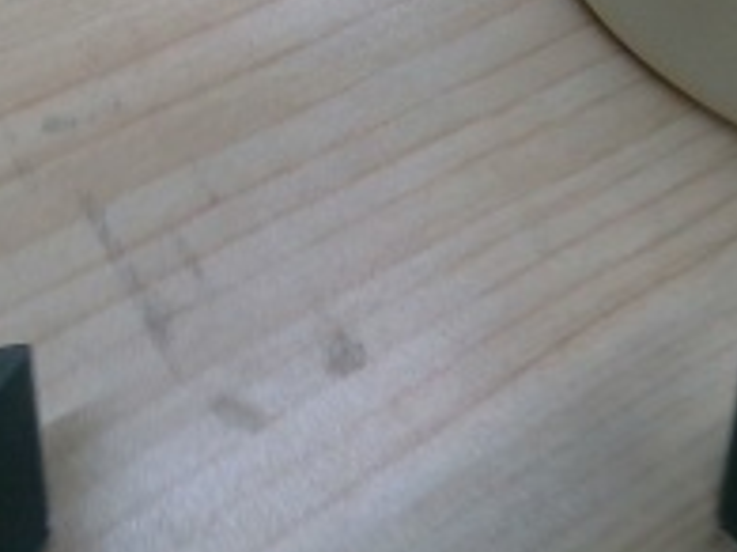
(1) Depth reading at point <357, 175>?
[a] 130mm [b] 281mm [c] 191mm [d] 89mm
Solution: [a] 130mm
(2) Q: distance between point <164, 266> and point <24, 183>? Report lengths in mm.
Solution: 26mm.
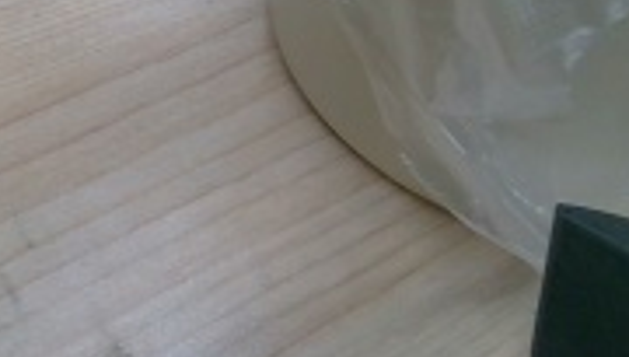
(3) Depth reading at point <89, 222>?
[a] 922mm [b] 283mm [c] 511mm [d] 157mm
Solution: [d] 157mm
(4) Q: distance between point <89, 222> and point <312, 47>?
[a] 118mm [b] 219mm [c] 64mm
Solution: [c] 64mm
